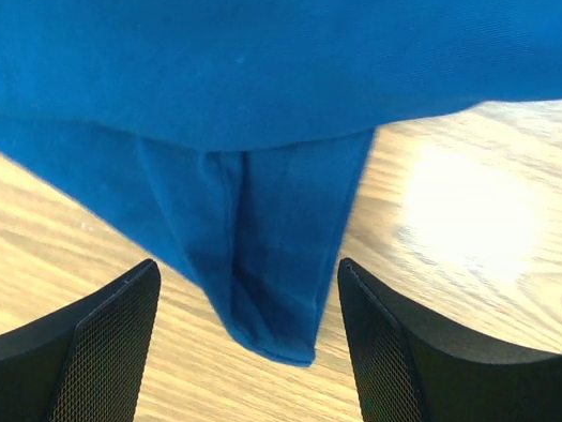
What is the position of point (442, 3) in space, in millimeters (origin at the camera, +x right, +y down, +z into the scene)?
(50, -64, 130)

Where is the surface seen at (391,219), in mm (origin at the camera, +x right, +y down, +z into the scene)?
(43, 3, 167)

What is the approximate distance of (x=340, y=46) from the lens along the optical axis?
13.8 centimetres

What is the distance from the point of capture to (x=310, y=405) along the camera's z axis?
211mm

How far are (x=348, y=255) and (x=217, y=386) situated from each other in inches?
4.04

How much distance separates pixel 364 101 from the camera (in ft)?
0.473

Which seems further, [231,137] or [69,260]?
[69,260]

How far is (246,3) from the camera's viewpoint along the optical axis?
0.456 ft

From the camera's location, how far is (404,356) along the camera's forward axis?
0.265 feet

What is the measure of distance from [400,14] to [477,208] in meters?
0.076

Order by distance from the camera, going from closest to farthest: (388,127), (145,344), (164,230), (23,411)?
(23,411)
(145,344)
(388,127)
(164,230)

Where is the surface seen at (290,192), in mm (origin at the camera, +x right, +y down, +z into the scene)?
(4, -7, 165)

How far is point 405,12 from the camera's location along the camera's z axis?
0.435 feet

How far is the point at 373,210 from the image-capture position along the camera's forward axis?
167mm

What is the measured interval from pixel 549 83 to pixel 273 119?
9.0 centimetres

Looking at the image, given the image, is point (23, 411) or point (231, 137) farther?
point (231, 137)

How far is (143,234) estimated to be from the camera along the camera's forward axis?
7.19 inches

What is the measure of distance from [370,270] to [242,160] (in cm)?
7.0

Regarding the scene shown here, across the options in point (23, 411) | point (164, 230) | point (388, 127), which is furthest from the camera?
point (164, 230)

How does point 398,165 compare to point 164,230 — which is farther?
point 164,230

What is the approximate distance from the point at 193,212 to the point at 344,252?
0.064m

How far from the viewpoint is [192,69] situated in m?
0.148

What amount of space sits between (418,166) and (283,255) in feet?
0.208
